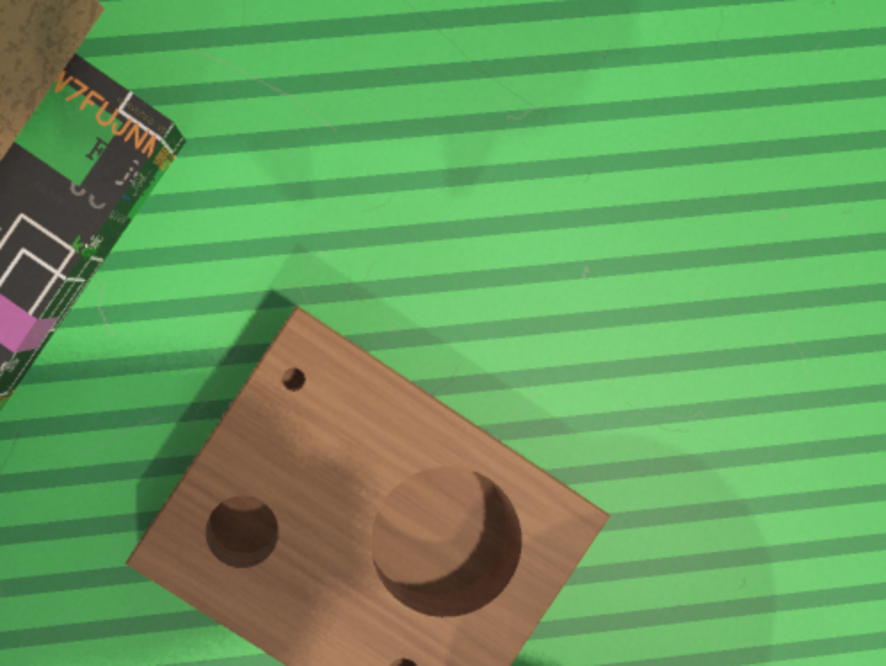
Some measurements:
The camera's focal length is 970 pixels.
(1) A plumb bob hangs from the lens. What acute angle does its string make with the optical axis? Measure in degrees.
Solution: roughly 9 degrees
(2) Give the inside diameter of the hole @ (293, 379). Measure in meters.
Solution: roughly 0.005 meters
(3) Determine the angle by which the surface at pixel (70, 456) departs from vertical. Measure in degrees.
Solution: roughly 90 degrees
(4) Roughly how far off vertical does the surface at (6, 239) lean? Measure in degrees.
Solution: roughly 90 degrees
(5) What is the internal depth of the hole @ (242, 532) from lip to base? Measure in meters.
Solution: roughly 0.012 meters
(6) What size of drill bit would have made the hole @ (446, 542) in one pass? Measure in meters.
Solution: roughly 0.031 meters
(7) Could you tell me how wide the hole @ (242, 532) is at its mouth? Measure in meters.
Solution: roughly 0.015 meters
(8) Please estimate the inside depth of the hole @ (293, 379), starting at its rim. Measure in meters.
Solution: roughly 0.007 meters
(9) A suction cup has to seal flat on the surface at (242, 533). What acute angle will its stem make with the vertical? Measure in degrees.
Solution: roughly 0 degrees
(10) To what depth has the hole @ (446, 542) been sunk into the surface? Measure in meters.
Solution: roughly 0.015 meters
